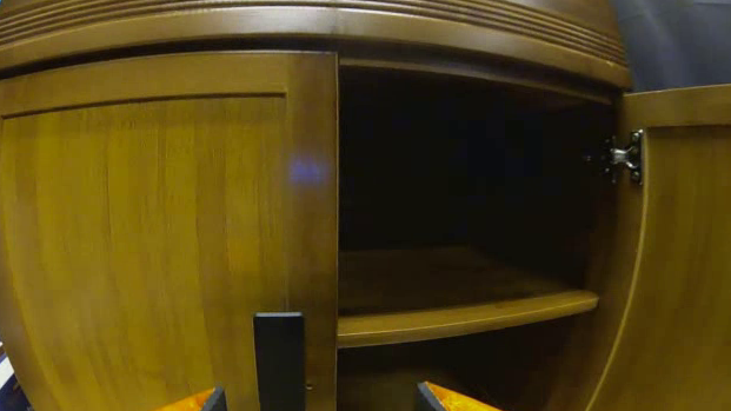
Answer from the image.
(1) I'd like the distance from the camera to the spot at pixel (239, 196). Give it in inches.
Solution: 8.6 in.
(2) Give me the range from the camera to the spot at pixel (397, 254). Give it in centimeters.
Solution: 47.4 cm.
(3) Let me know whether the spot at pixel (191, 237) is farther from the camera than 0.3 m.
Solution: Nope.
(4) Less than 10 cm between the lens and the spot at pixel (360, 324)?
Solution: Nope.
